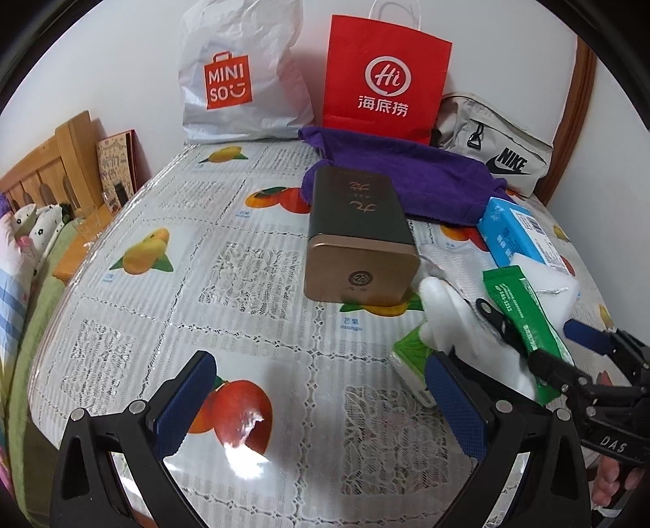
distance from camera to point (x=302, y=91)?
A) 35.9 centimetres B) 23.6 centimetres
A
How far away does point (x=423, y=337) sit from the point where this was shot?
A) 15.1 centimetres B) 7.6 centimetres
A
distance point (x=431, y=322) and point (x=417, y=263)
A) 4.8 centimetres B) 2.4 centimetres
A
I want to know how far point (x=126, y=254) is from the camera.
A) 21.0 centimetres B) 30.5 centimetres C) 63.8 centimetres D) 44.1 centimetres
A
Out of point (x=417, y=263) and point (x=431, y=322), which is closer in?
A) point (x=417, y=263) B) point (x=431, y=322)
B
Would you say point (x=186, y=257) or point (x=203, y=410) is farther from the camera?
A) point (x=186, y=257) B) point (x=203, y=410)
A
